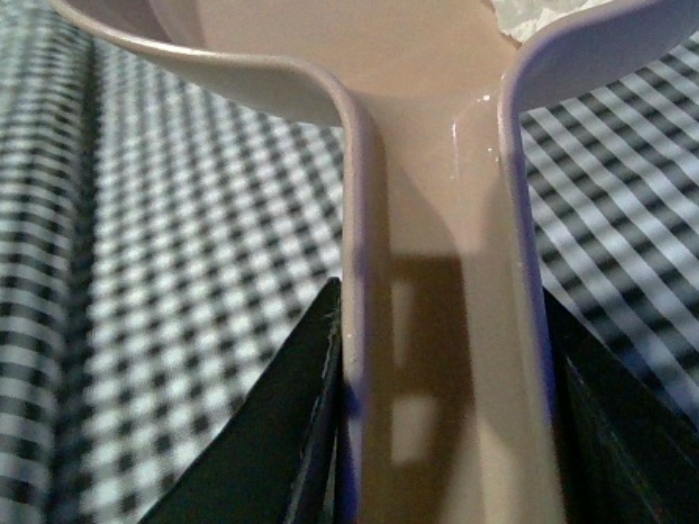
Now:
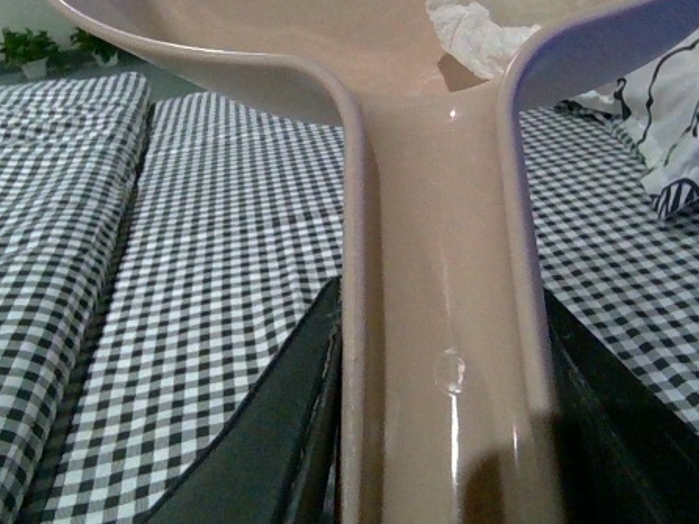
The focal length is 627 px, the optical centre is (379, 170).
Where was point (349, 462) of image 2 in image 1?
moved
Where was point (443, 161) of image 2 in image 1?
moved
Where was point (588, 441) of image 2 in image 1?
on the gripper
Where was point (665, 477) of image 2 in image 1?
on the gripper
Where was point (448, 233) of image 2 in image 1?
moved
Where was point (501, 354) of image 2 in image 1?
moved
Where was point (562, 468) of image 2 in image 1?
on the gripper
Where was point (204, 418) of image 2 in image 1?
hidden
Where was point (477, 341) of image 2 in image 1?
moved
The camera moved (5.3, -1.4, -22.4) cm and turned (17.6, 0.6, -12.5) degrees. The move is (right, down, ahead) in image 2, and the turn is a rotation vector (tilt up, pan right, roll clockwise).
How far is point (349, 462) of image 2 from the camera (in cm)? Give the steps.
In image 1: it moved, so can't triangulate
Depth ≈ 7.4 cm
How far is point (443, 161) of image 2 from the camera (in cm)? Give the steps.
In image 1: it moved, so can't triangulate
Depth ≈ 9.9 cm
